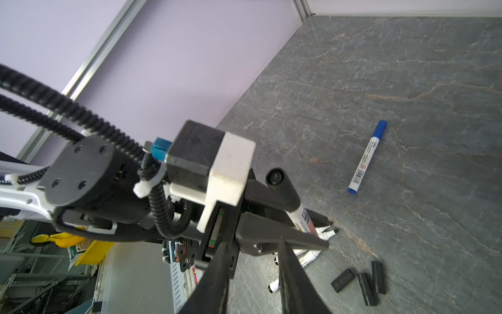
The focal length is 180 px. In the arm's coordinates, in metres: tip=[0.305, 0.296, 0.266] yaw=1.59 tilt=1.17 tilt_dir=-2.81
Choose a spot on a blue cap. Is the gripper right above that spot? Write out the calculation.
Blue cap: pixel (380, 130)
Where the gripper would land: (351, 269)
Offset right in the image ≈ 0.109 m
Offset up in the image ≈ 0.195 m
Image right, in the arm's axes = (cos(yaw), sin(yaw)) = (cos(1.59), sin(1.59)) = (-0.019, 1.000)
Image up, in the arm's axes = (-sin(yaw), cos(yaw)) = (-1.000, -0.019)
Move = offset right * image right + offset up * image up = 0.109 * (-0.019, 1.000) + 0.195 * (-1.000, -0.019) = (-0.197, 0.105) m
Goal = tip + move = (0.305, 0.296) + (-0.197, 0.105) = (0.108, 0.401) m
Length of the move = sqrt((-0.197)^2 + 0.105^2) = 0.223 m
Lined up (within 0.02 m)? 0.223 >= 0.02, so no
